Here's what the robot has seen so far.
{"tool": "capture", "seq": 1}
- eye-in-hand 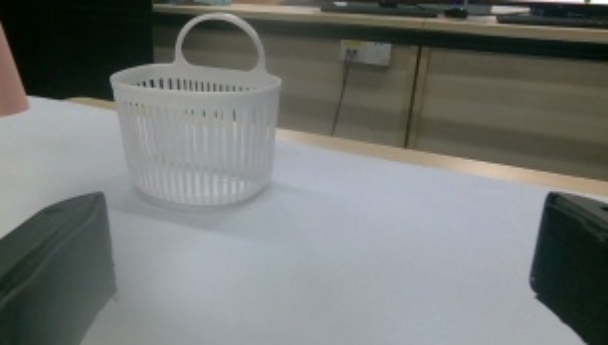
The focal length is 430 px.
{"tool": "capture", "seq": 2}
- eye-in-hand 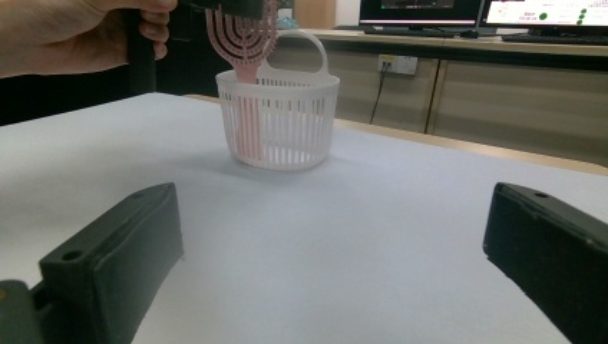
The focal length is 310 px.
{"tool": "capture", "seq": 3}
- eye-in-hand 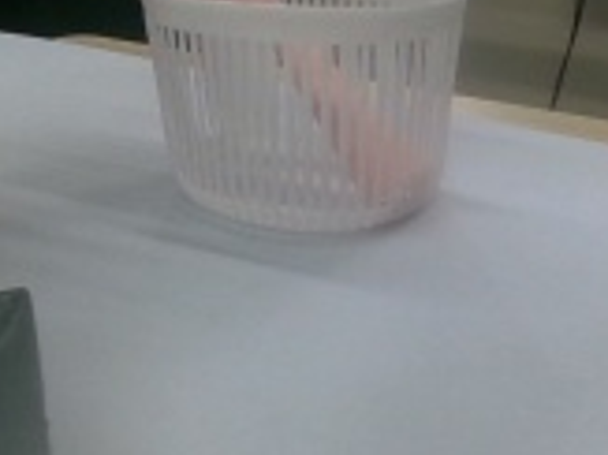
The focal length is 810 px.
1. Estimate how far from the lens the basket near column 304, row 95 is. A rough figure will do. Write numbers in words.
thirty-one centimetres
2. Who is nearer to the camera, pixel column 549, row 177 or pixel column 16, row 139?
pixel column 549, row 177
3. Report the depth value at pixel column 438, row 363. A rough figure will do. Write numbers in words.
twenty-six centimetres
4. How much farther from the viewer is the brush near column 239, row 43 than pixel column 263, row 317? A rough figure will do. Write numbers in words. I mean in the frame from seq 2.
fourteen centimetres
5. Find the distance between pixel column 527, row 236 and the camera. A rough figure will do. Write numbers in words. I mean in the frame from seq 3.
thirty-three centimetres
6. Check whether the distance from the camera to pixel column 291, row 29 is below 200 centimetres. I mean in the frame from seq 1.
yes
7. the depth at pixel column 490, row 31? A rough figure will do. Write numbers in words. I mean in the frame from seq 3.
one hundred fifty-six centimetres
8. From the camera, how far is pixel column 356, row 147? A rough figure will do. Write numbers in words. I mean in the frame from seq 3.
thirty-two centimetres
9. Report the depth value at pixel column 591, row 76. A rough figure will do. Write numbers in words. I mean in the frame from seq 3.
one hundred forty-nine centimetres
